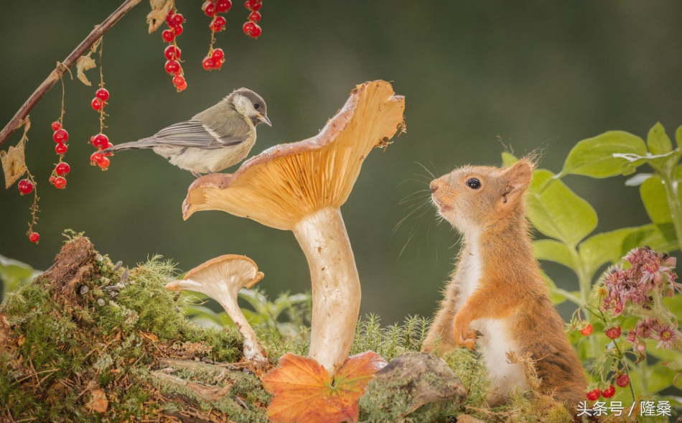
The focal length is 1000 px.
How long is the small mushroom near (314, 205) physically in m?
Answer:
It measures roughly 0.167 metres.
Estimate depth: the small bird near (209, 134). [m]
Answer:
Looks like 0.647 metres.
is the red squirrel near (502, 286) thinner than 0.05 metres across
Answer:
no
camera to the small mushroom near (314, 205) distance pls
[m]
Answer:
Looks like 0.618 metres.
